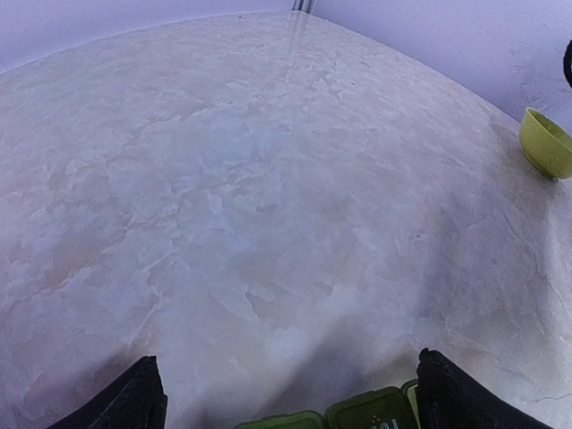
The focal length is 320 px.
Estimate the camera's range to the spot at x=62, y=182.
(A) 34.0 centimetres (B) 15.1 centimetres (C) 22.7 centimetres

B

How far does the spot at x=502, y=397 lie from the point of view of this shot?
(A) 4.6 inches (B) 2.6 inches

A

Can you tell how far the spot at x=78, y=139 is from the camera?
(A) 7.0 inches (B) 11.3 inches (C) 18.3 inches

A

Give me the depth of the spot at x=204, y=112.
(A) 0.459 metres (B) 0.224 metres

B

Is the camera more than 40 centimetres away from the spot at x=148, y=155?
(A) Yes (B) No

B

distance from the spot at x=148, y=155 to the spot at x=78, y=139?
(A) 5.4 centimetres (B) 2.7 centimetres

A

